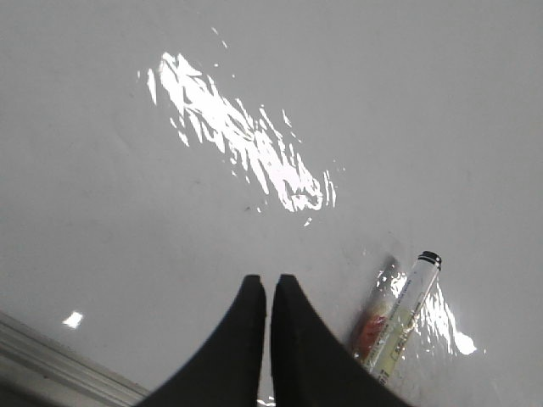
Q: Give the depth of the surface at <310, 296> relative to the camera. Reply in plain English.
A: Somewhere near 25 cm.
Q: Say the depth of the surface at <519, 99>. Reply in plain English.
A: The camera is 41 cm from the surface at <519, 99>.
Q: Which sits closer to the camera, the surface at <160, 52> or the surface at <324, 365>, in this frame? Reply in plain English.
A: I'd say the surface at <324, 365>.
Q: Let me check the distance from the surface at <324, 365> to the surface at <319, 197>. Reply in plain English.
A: Best guess: 18 cm.
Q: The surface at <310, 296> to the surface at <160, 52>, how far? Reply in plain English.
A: It's about 16 cm.
